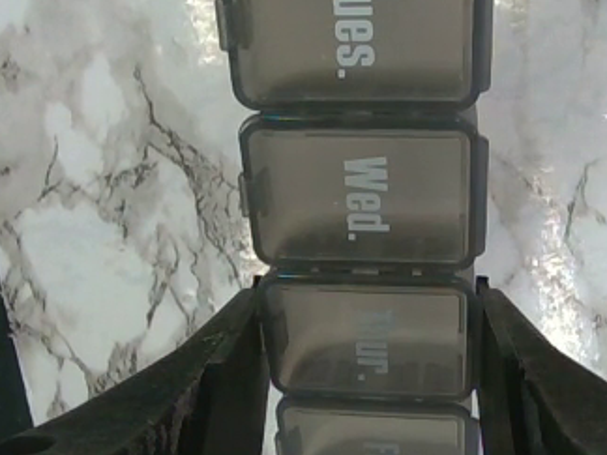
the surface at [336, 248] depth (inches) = 5
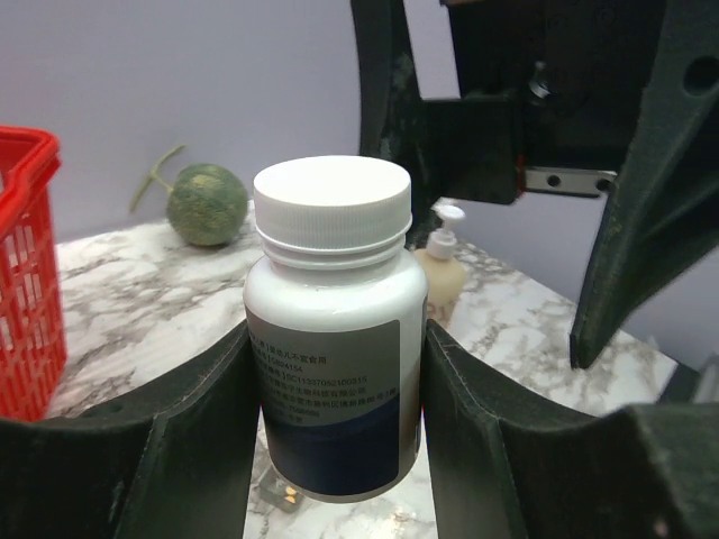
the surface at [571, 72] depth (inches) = 6
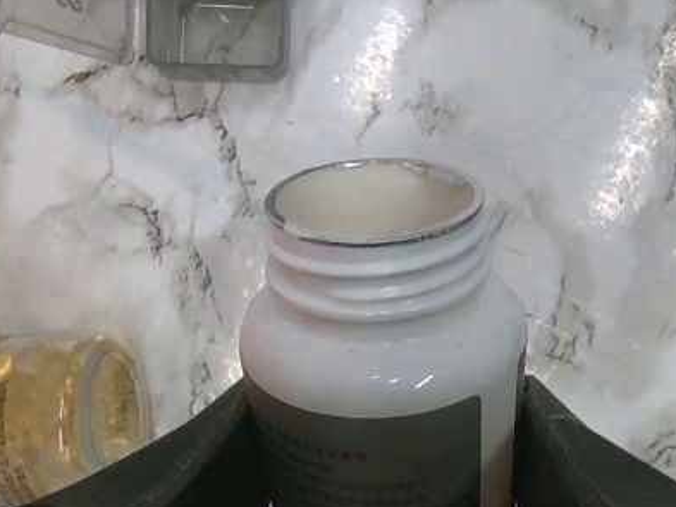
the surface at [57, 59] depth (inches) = 9
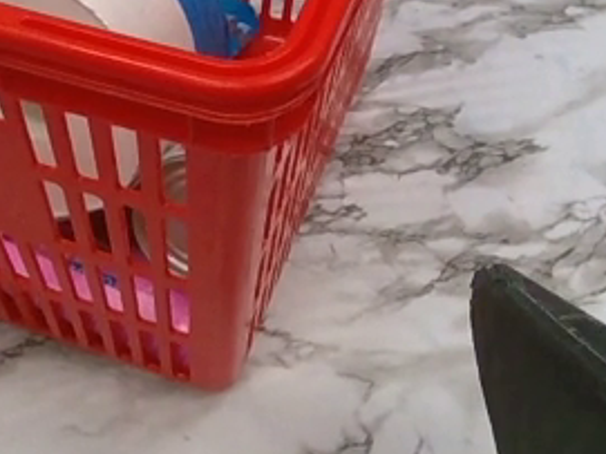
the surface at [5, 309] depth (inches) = 16
